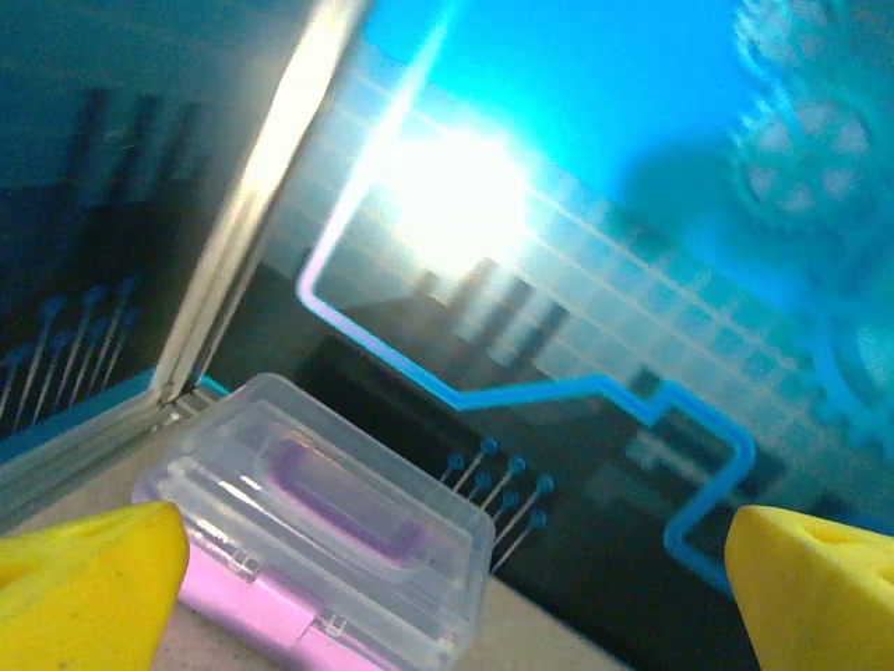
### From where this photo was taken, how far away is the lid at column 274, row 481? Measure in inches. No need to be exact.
15 in.

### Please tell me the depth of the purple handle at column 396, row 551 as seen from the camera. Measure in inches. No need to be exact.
16 in.

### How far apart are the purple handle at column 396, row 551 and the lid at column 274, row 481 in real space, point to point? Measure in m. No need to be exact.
0.10 m.

